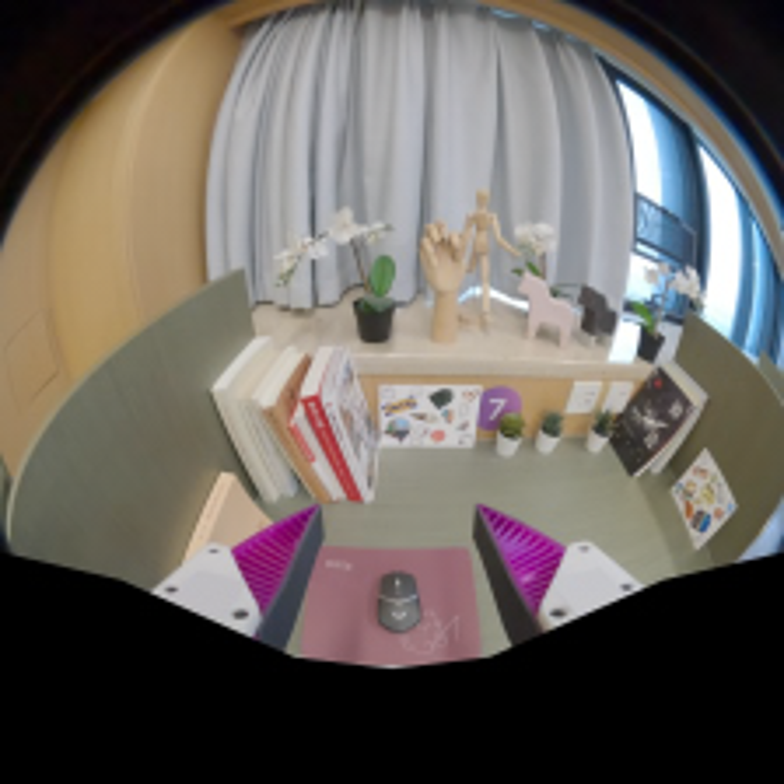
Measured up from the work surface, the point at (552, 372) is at 18.6 cm.
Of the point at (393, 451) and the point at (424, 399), the point at (424, 399) is higher.
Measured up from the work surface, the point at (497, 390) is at 13.8 cm.
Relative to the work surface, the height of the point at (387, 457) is 0.0 cm.
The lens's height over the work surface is 48.6 cm.
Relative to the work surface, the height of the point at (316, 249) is 41.8 cm.
